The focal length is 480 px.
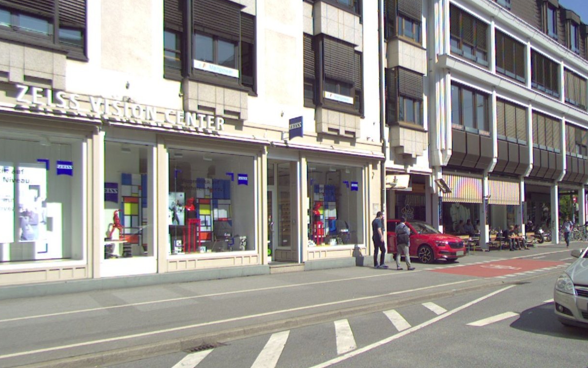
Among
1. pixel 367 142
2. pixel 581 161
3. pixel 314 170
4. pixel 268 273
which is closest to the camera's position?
pixel 268 273

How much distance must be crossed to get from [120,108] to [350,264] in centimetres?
828

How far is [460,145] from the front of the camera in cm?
2050

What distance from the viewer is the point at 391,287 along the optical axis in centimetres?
1097

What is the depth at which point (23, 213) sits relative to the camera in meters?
10.7

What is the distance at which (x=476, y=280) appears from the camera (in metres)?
12.0

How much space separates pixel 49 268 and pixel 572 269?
9819 mm

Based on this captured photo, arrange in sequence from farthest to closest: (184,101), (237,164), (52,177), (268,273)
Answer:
(237,164)
(268,273)
(184,101)
(52,177)

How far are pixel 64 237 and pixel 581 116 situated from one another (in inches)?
1191

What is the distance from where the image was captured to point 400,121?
1844 centimetres

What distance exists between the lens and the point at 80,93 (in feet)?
36.6

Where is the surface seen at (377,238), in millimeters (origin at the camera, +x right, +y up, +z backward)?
(2712, -1693, -15433)

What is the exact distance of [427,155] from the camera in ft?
65.9

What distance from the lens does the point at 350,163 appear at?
16382 millimetres

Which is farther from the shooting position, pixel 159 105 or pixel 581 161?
pixel 581 161

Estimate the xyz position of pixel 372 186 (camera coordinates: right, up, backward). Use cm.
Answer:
(280, -10, -1688)

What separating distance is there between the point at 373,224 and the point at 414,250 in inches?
108

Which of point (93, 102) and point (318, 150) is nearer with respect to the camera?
point (93, 102)

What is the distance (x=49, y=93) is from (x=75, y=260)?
3.40 meters

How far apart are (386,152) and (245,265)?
7068mm

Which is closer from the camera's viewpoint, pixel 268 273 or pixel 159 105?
pixel 159 105

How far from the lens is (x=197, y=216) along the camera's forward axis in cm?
1406

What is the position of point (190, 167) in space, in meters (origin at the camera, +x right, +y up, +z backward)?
(-3.75, 0.55, -18.15)
